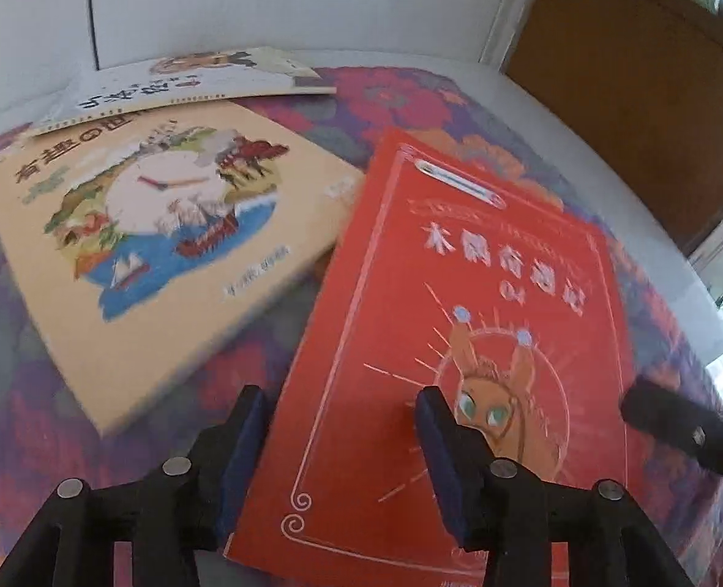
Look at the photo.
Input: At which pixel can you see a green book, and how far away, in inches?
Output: no green book in view
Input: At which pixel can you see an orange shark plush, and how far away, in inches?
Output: orange shark plush not found
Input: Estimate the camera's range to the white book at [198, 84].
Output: around 9.0 inches
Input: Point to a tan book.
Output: [142, 234]
